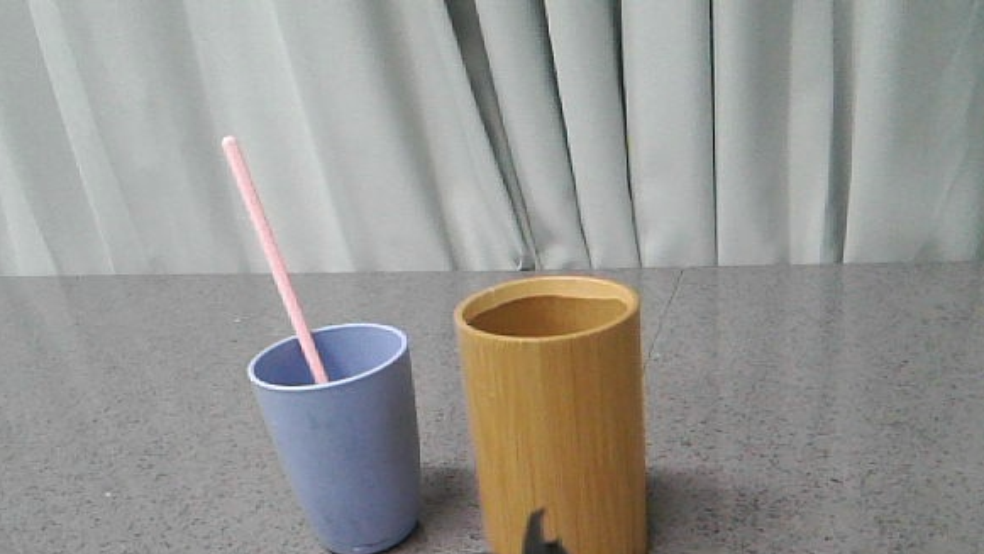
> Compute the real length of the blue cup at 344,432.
approx. 12.2 cm
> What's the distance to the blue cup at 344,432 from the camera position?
approx. 39.2 cm
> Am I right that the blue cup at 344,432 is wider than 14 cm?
no
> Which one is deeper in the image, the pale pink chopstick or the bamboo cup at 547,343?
the pale pink chopstick
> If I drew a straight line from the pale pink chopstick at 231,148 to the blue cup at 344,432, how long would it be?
approx. 16.4 cm
